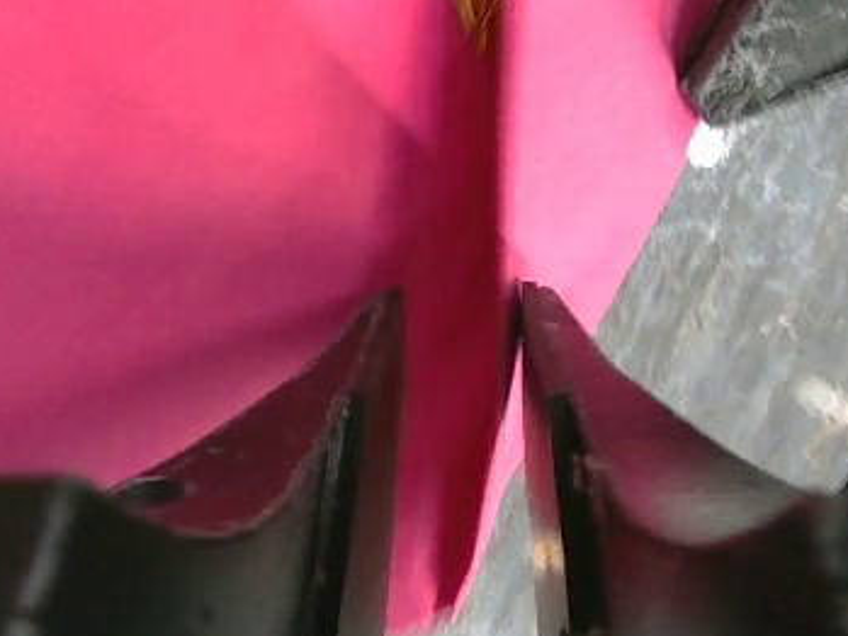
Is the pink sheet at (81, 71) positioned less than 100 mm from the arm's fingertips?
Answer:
Yes
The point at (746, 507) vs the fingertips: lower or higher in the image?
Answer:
Lower
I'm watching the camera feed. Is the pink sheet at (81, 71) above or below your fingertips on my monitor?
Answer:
Above
